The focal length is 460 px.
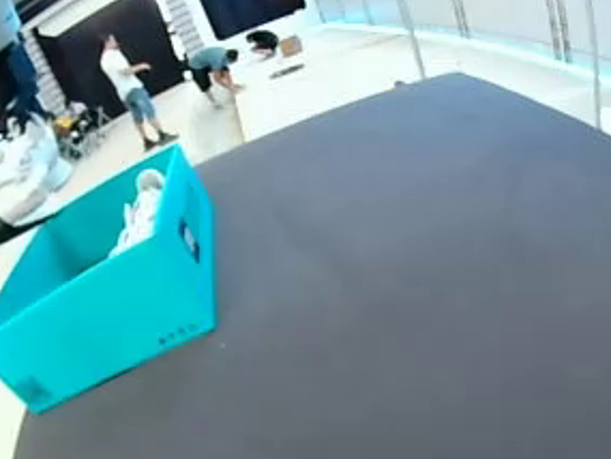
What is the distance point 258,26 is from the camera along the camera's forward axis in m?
7.278

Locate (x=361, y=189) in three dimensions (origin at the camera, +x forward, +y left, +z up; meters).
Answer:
(0.671, -0.081, 0.060)

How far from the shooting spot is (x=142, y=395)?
1.515ft

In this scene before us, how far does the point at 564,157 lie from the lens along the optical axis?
577 mm

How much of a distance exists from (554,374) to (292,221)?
16.85 inches

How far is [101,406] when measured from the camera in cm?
47.2

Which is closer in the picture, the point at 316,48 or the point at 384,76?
the point at 384,76

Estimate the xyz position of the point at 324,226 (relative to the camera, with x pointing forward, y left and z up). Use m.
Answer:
(0.615, -0.026, 0.004)

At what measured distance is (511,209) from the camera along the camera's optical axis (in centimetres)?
51.1

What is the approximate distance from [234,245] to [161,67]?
737.1 centimetres

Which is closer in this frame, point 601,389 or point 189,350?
point 601,389

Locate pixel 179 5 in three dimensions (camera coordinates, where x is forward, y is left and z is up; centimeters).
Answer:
(678.6, 214.8, 386.0)

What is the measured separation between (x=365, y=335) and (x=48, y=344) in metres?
0.368

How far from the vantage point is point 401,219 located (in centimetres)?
56.6

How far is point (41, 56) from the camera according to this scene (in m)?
6.287

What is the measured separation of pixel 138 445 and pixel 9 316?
313mm

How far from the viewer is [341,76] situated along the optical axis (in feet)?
15.743

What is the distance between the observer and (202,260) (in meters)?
0.588

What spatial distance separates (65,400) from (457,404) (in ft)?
1.592

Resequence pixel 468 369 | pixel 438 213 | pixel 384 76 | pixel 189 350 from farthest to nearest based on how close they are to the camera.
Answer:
pixel 384 76
pixel 438 213
pixel 189 350
pixel 468 369

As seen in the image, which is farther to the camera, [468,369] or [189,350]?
[189,350]

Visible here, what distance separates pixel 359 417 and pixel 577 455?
17.7cm

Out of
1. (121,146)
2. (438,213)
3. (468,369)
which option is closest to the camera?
(468,369)
